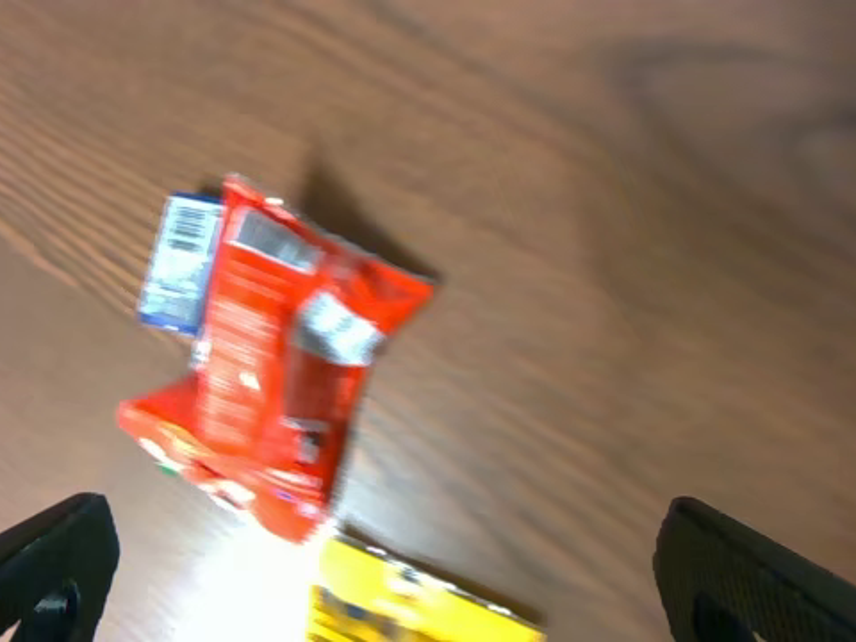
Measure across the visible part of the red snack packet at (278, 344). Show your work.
True size ~ 14.4 cm
Edges: (210, 491), (330, 236)
Apparent size = sqrt((330 - 210)**2 + (491 - 236)**2) = 282 px
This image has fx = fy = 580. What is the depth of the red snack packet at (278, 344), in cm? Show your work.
Distance from the camera = focal length * true size / apparent size = 580 * 14.4 / 282 = 29.6 cm
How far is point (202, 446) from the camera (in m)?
0.279
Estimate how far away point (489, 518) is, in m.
0.293
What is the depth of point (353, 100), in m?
0.334
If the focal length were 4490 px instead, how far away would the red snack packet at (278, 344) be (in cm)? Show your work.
Distance from the camera = focal length * true size / apparent size = 4490 * 14.4 / 282 = 229.3 cm
